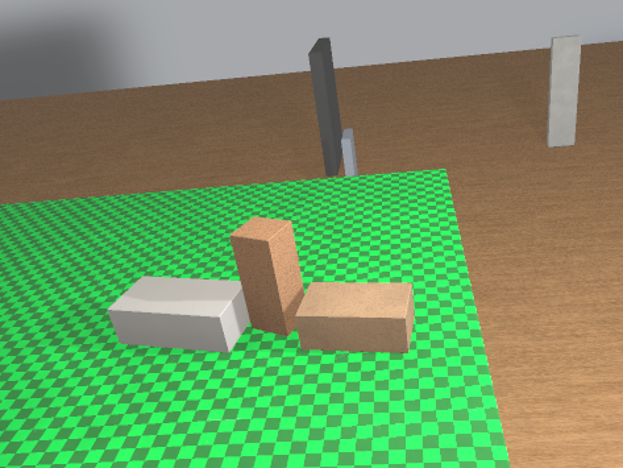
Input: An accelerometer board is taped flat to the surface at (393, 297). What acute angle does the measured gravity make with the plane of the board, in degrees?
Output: Roughly 90 degrees
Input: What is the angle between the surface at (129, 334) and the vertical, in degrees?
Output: Roughly 0 degrees
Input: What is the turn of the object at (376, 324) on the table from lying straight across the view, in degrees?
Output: Roughly 15 degrees
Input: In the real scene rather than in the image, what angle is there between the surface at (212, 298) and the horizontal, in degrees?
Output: Roughly 0 degrees
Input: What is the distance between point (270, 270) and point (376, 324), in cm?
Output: Roughly 12 centimetres
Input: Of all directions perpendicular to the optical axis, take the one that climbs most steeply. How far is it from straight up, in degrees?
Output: Roughly 27 degrees
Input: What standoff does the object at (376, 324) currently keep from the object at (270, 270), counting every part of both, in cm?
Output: Roughly 1 centimetre
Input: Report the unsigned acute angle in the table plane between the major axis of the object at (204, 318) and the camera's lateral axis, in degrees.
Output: Roughly 19 degrees
